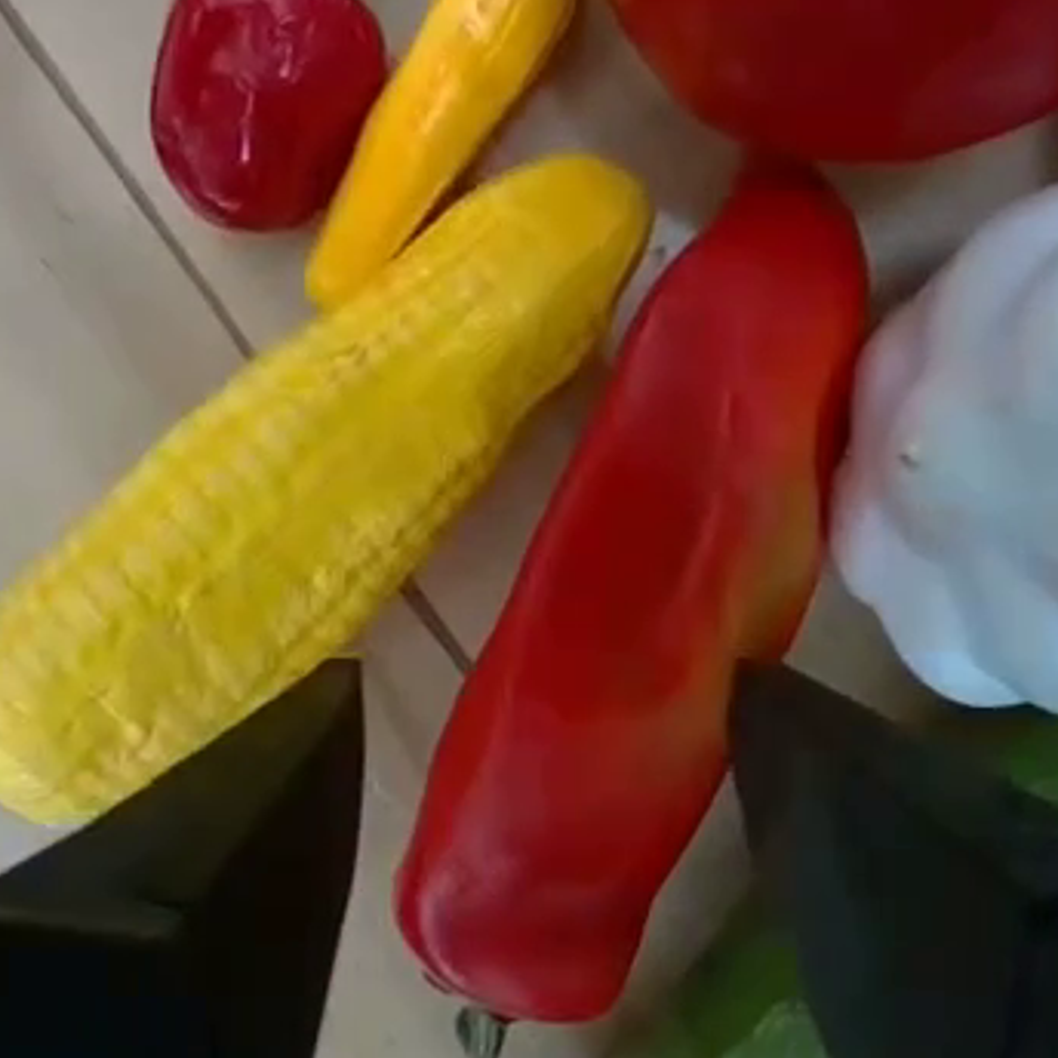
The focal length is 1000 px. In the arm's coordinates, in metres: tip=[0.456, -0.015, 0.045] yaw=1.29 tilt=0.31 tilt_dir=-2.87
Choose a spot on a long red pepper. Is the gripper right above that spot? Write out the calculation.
Long red pepper: at (675, 558)
Spot straight below the gripper: (562, 668)
Offset right in the image ≈ 0.014 m
Offset up in the image ≈ 0.014 m
Image right, in the arm's axes = (cos(yaw), sin(yaw)) = (cos(1.29), sin(1.29)) = (0.277, 0.961)
Image up, in the arm's axes = (-sin(yaw), cos(yaw)) = (-0.961, 0.277)
Move = offset right * image right + offset up * image up = 0.014 * (0.277, 0.961) + 0.014 * (-0.961, 0.277) = (-0.010, 0.017) m
Goal = tip + move = (0.456, -0.015) + (-0.010, 0.017) = (0.446, 0.002) m
Distance to move = sqrt((-0.010)^2 + 0.017^2) = 0.01972 m
Lined up (within 0.02 m)? 0.01972 < 0.02, so yes
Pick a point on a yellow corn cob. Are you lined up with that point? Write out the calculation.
Yellow corn cob: at (244, 552)
Spot straight below the gripper: (562, 668)
Offset right in the image ≈ -0.040 m
Offset up in the image ≈ 0.015 m
Image right, in the arm's axes = (cos(yaw), sin(yaw)) = (cos(1.29), sin(1.29)) = (0.277, 0.961)
Image up, in the arm's axes = (-sin(yaw), cos(yaw)) = (-0.961, 0.277)
Move = offset right * image right + offset up * image up = -0.040 * (0.277, 0.961) + 0.015 * (-0.961, 0.277) = (-0.025, -0.034) m
Goal = tip + move = (0.456, -0.015) + (-0.025, -0.034) = (0.431, -0.049) m
Distance to move = sqrt((-0.025)^2 + (-0.034)^2) = 0.042 m
Lined up (within 0.02 m)? 0.042 >= 0.02, so no
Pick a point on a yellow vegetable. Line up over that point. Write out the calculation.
Yellow vegetable: at (490, 26)
Spot straight below the gripper: (562, 668)
Offset right in the image ≈ -0.011 m
Offset up in the image ≈ 0.083 m
Image right, in the arm's axes = (cos(yaw), sin(yaw)) = (cos(1.29), sin(1.29)) = (0.277, 0.961)
Image up, in the arm's axes = (-sin(yaw), cos(yaw)) = (-0.961, 0.277)
Move = offset right * image right + offset up * image up = -0.011 * (0.277, 0.961) + 0.083 * (-0.961, 0.277) = (-0.083, 0.012) m
Goal = tip + move = (0.456, -0.015) + (-0.083, 0.012) = (0.373, -0.003) m
Distance to move = sqrt((-0.083)^2 + 0.012^2) = 0.084 m
Lined up to begin with (within 0.02 m)? 0.084 >= 0.02, so no
